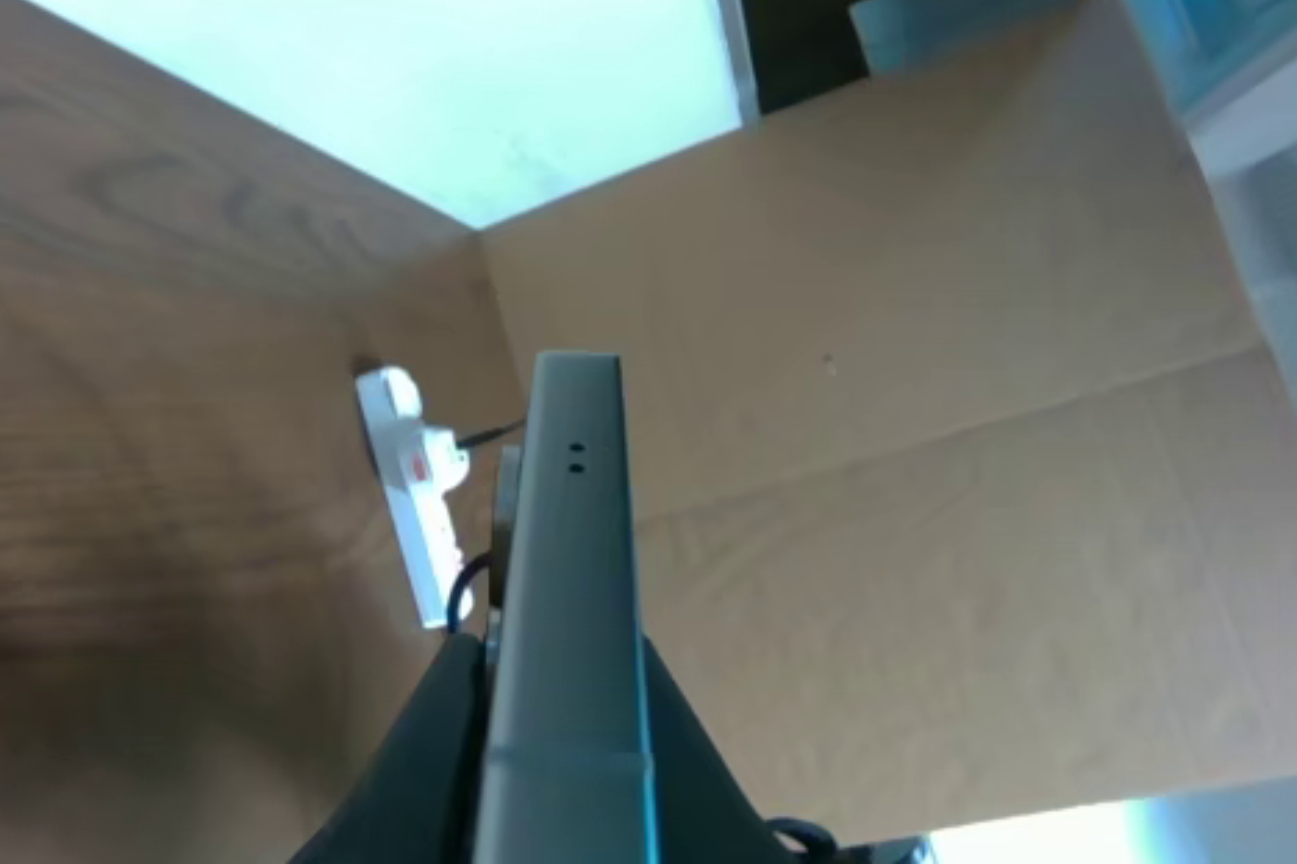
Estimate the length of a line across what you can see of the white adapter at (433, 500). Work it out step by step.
Actual size: about 17.5 cm
Edge pixels: (395, 367), (455, 575)
Size in the image = sqrt((455 - 395)^2 + (575 - 367)^2) = 216 px
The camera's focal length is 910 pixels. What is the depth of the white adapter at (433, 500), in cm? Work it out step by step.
Depth = focal length * actual size / size in the image = 910 * 17.5 / 216 = 73.7 cm
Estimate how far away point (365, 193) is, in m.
0.869
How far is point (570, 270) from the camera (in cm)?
110.8
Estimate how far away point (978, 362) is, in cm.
95.4
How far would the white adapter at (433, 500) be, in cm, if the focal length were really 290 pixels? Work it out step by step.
Depth = focal length * actual size / size in the image = 290 * 17.5 / 216 = 23.5 cm
